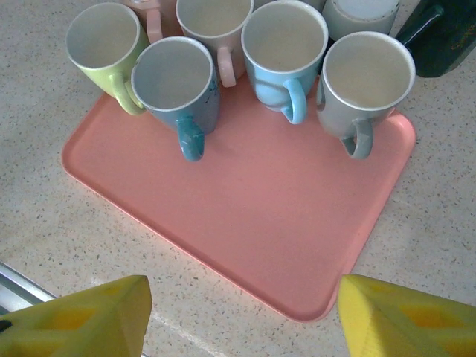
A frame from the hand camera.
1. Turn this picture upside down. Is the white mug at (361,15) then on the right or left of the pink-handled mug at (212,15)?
left
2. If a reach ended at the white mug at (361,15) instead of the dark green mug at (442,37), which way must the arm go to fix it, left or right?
right
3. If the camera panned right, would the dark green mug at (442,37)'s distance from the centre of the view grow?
no
